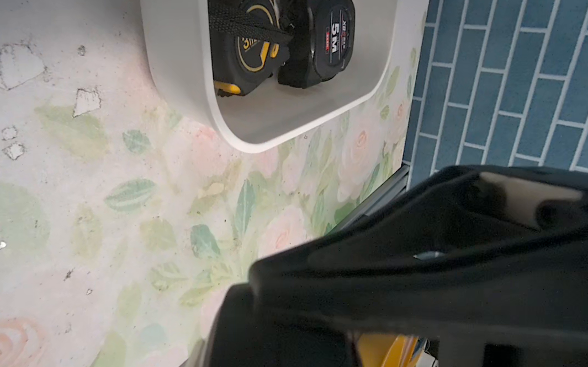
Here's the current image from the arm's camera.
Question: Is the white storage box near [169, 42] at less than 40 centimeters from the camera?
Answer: yes

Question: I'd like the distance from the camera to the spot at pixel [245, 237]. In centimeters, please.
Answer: 35 centimeters from the camera.

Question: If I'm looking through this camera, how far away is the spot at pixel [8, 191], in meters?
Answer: 0.17 meters from the camera.

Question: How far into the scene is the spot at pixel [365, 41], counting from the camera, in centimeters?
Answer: It's 35 centimeters away.

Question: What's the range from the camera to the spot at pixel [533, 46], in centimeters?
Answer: 60 centimeters, roughly.

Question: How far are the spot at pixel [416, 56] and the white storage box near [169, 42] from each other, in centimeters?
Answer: I'd say 54 centimeters.

